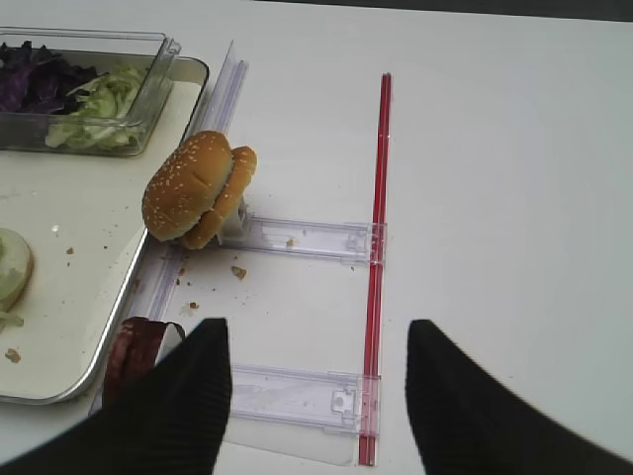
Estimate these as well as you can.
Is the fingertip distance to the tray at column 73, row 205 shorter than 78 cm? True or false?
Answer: True.
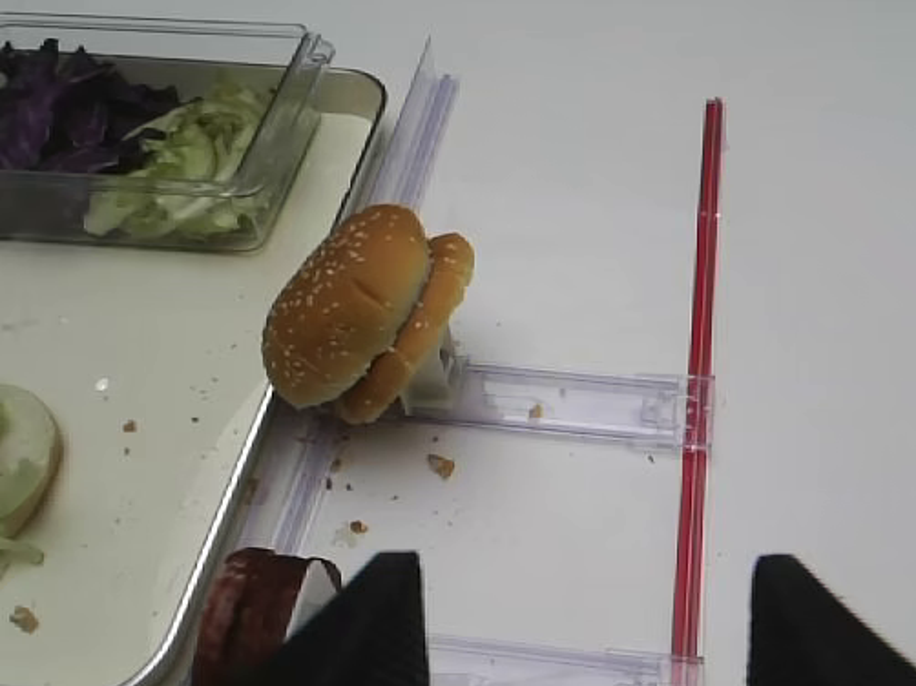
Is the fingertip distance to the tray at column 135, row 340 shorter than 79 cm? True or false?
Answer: True.
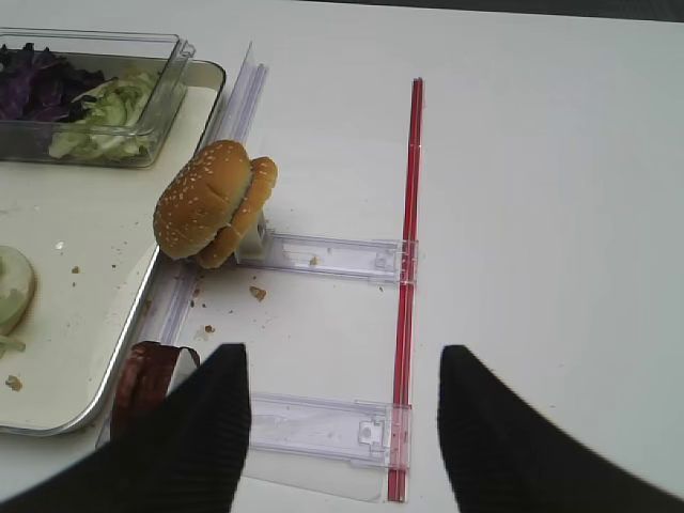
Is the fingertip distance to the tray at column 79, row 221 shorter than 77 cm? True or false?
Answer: True.
